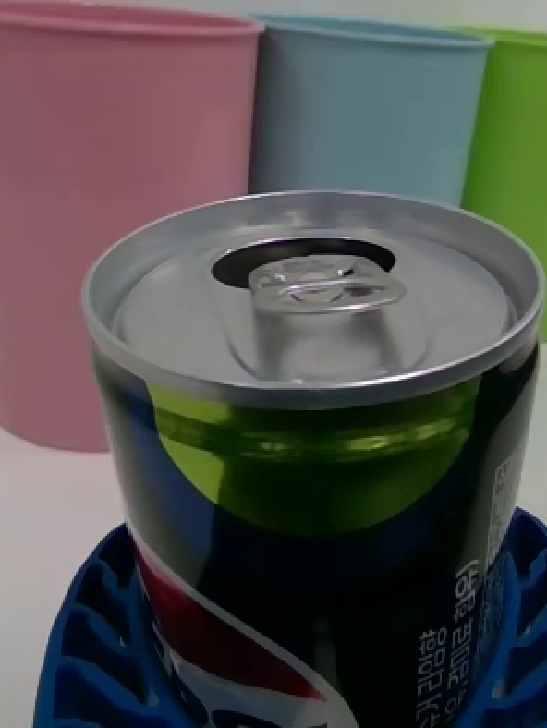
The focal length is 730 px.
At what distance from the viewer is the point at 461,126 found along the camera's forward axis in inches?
16.74

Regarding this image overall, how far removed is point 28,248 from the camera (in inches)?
14.26

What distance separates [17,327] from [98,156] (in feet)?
0.353

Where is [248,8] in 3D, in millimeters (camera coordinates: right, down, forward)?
(-19, -253, 493)

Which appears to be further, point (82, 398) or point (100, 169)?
point (82, 398)

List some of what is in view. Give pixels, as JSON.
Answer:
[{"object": "can", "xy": [322, 461]}]

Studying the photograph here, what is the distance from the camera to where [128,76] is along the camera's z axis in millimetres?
318

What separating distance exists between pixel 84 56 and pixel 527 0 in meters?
0.458

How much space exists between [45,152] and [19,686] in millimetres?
221

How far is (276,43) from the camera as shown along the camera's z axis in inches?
15.62

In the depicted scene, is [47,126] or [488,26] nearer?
[47,126]

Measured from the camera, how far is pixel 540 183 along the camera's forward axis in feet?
1.623

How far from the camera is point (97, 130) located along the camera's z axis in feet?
1.080

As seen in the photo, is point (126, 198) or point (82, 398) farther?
point (82, 398)

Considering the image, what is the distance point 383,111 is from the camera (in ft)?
1.302

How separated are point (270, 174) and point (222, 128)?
79 millimetres

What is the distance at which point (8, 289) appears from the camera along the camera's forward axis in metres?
0.380

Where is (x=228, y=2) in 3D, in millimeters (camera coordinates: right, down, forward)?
(-32, -252, 485)
